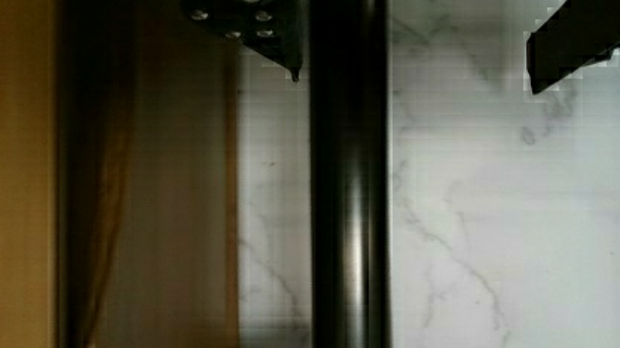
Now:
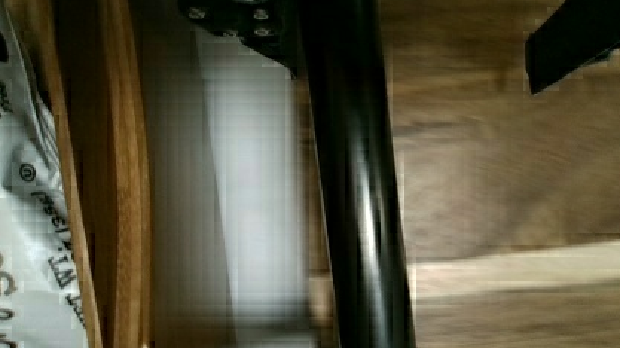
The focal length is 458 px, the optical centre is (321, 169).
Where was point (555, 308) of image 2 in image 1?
out of view
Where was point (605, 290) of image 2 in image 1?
out of view
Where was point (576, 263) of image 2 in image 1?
out of view
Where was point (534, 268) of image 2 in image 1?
out of view
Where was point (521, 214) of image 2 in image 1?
out of view
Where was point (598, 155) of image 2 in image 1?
out of view
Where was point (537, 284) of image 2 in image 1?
out of view
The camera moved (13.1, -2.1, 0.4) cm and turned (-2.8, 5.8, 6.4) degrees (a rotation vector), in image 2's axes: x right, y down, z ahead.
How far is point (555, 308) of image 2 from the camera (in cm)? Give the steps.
Match in image 1: out of view, so can't triangulate
Depth by eye ≈ 19.5 cm
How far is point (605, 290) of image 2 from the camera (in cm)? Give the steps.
Match in image 1: out of view, so can't triangulate
Depth by eye ≈ 19.6 cm
